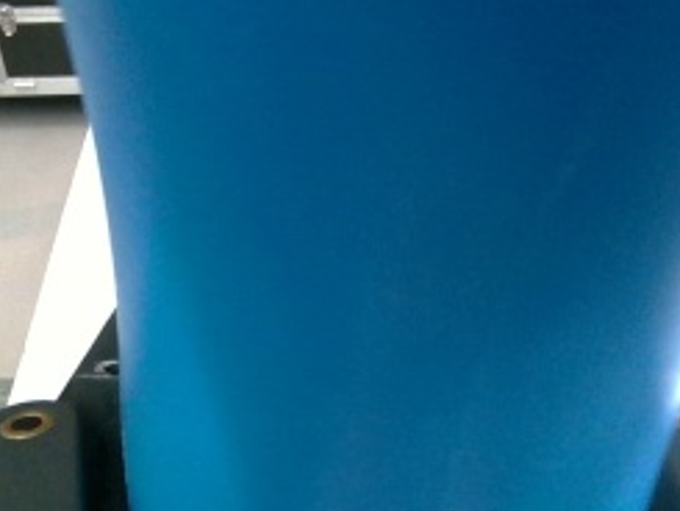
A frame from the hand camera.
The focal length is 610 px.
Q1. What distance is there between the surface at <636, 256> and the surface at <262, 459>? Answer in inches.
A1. I'd say 1.4 inches.

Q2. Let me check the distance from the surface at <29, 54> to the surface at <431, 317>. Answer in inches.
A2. Just about 72.2 inches.

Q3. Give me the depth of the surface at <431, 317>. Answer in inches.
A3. 1.8 inches, roughly.

